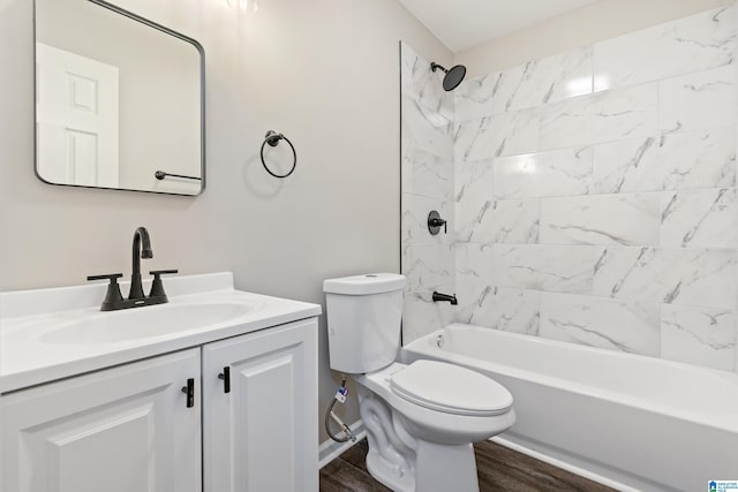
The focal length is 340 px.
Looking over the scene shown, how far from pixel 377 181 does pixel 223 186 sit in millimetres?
956

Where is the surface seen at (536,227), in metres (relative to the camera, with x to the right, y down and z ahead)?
(1.16, -0.13, 2.39)

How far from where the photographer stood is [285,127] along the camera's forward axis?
1519 mm

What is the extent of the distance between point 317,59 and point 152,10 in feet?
2.36

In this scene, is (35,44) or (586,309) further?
(586,309)

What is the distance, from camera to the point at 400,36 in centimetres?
220

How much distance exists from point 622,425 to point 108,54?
240cm

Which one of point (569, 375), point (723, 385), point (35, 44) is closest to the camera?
point (35, 44)

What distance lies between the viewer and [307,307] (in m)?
1.03

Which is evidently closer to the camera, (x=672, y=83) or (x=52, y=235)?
(x=52, y=235)

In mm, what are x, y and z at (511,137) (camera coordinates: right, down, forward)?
(1029, -783, 2488)

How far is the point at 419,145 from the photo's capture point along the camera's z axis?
2.36 meters

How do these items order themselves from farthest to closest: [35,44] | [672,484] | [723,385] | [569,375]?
1. [569,375]
2. [723,385]
3. [672,484]
4. [35,44]

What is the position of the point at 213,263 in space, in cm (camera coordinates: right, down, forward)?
(-57, 6, 127)

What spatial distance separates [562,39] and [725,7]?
2.53 ft

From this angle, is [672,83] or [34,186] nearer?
[34,186]

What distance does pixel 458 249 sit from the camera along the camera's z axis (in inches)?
109

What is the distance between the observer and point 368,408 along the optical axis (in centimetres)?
171

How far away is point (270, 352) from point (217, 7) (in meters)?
1.24

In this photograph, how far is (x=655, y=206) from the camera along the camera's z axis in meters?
1.99

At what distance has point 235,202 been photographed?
4.39 feet

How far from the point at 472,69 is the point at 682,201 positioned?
5.42ft

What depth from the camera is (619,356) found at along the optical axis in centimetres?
203
